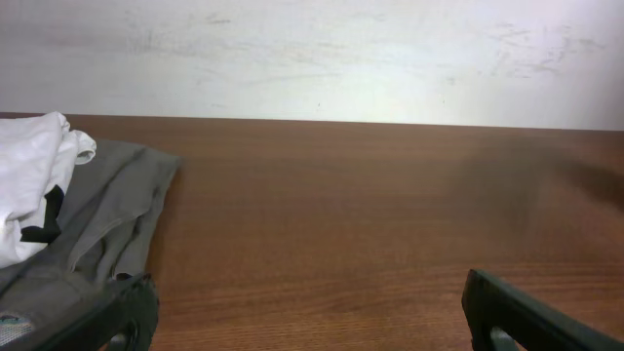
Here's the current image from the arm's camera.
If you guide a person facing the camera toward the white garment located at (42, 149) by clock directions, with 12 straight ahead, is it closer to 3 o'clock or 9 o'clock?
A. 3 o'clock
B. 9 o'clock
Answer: A.
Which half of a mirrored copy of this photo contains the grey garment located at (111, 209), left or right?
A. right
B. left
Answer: A.
